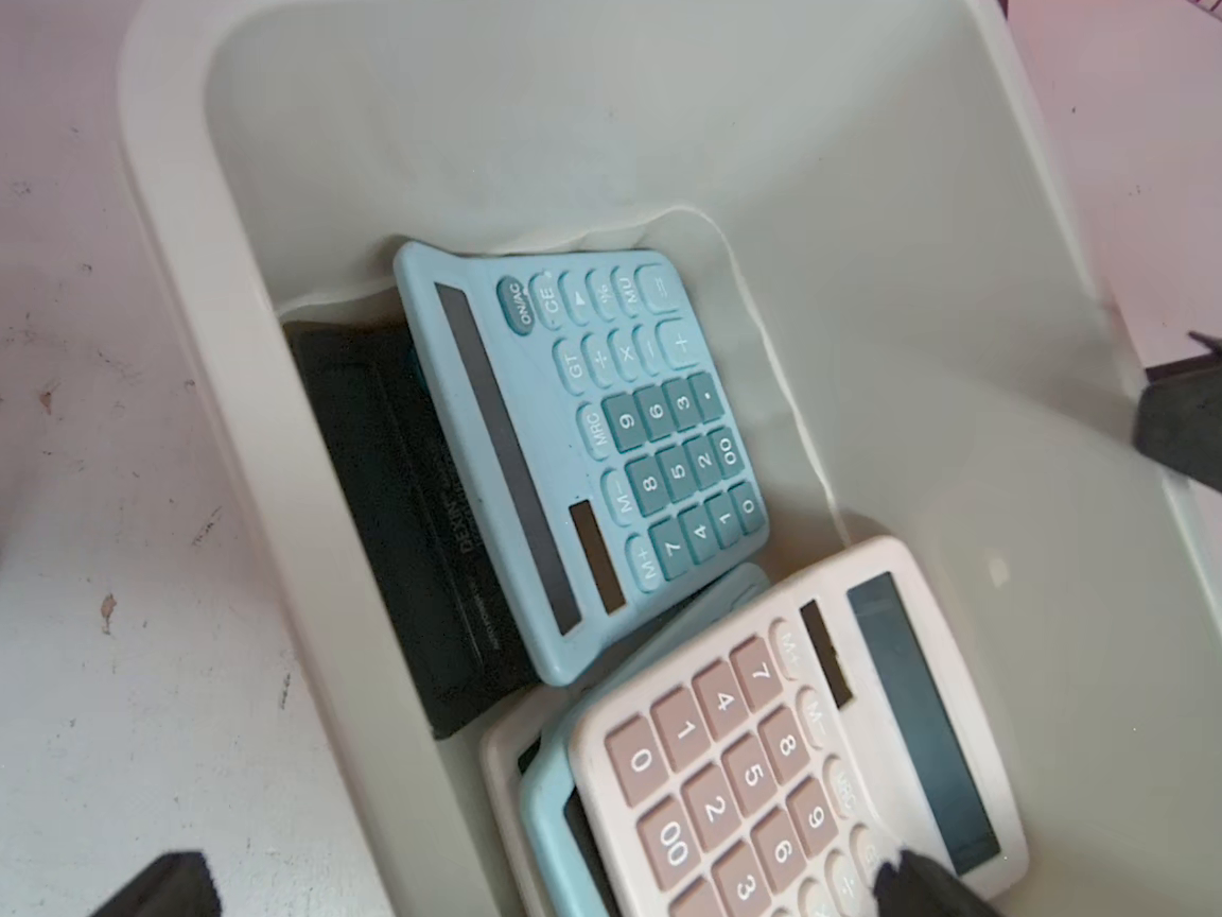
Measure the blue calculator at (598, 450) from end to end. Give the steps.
True size ≈ 10.9 cm
Edges: (524, 256), (660, 613)
Size in the image = sqrt((660 - 524)^2 + (613 - 256)^2) = 382 px
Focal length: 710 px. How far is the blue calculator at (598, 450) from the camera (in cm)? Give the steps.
Depth = focal length * true size / size in the image = 710 * 10.9 / 382 = 20.3 cm
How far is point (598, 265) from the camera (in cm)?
23.4
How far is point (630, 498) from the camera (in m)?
0.222
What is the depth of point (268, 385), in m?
0.105
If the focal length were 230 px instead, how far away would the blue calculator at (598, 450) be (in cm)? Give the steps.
Depth = focal length * true size / size in the image = 230 * 10.9 / 382 = 6.6 cm
